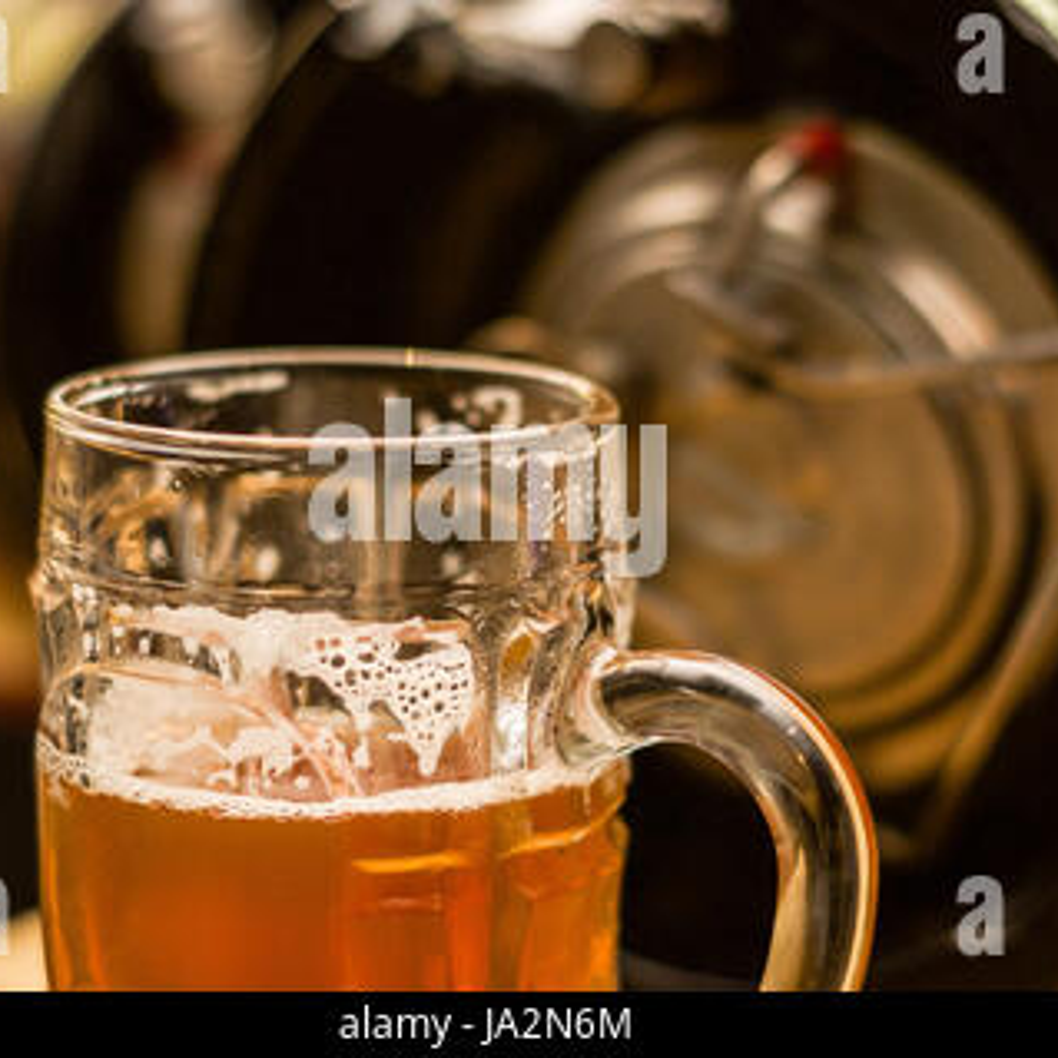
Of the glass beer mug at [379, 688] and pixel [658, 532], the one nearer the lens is the glass beer mug at [379, 688].
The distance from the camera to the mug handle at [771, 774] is 0.42 m.
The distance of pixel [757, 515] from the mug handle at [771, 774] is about 0.17 m.
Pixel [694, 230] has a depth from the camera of 0.58 m.
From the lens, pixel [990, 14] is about 0.45 m away.
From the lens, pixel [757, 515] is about 0.58 m away.
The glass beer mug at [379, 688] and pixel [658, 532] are 0.17 m apart.
